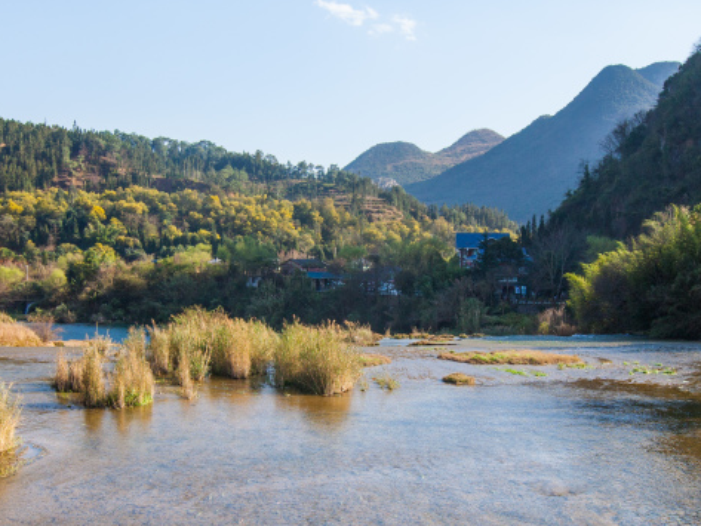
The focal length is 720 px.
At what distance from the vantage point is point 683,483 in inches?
333

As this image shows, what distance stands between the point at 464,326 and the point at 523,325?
457 cm

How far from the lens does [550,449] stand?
10.6 meters

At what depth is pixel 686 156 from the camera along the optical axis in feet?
235

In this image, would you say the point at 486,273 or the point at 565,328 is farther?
the point at 486,273

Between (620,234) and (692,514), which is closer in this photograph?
(692,514)

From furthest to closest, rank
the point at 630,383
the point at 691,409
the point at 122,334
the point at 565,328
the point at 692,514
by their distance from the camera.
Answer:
the point at 122,334
the point at 565,328
the point at 630,383
the point at 691,409
the point at 692,514

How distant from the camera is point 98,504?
790cm

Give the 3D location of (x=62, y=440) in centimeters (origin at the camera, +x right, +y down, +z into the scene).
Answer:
(-471, 295, 1158)

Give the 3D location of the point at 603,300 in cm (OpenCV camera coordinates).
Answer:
(1458, 227, 4114)

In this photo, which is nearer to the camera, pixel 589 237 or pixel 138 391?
pixel 138 391

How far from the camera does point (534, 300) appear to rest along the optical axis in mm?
57273

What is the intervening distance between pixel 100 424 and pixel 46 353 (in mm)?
20342

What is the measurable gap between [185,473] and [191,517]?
2.03m

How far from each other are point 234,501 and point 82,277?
6977 cm

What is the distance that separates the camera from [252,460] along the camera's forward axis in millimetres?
10166

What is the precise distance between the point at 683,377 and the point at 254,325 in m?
12.4

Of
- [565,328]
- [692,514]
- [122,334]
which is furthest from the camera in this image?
[122,334]

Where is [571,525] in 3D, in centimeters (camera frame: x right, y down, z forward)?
(223, 265, 695)

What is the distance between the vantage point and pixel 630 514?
724cm

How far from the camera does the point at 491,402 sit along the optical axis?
15546 mm

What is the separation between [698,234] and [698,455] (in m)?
29.7

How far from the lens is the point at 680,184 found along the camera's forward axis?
222 ft
